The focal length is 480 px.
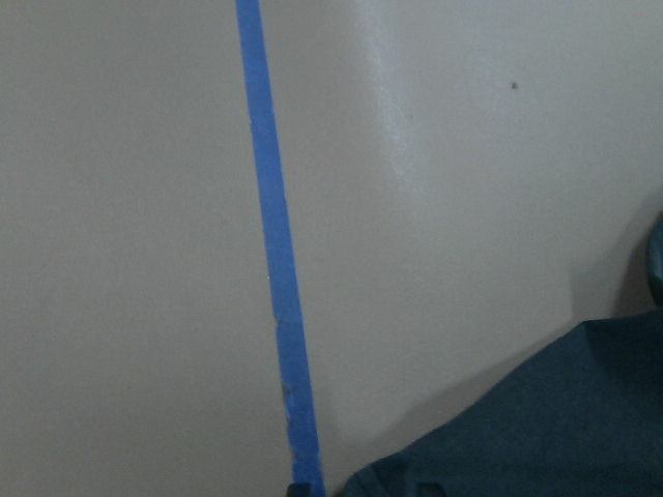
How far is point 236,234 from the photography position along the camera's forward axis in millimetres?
179

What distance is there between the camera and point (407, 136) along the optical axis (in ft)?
0.680

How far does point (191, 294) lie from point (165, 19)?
117 millimetres

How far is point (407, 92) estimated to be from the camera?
0.702 feet

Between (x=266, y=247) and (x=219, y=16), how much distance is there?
105mm

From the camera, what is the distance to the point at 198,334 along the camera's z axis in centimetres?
16.6

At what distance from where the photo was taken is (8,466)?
14.3 centimetres

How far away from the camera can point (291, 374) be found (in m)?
0.168

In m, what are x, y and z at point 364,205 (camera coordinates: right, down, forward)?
(0.013, -0.018, 0.193)

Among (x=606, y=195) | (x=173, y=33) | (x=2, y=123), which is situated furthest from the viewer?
(x=606, y=195)

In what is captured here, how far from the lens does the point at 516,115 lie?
0.733 ft

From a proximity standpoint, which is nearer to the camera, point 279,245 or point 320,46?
point 279,245

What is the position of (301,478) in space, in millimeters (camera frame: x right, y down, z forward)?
(-10, 75, 159)

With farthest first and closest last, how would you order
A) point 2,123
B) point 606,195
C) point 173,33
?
point 606,195
point 173,33
point 2,123

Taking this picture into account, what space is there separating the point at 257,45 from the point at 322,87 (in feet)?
0.108

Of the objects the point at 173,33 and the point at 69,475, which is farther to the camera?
the point at 173,33

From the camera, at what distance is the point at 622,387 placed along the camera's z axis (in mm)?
190

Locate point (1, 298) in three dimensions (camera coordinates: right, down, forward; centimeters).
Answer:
(-10.7, 1.5, 15.6)

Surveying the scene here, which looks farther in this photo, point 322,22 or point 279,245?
point 322,22

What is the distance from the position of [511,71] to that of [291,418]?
0.612 ft

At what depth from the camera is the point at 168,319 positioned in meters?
0.165

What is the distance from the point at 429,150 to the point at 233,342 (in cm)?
11.4

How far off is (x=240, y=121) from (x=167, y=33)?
4.9 centimetres
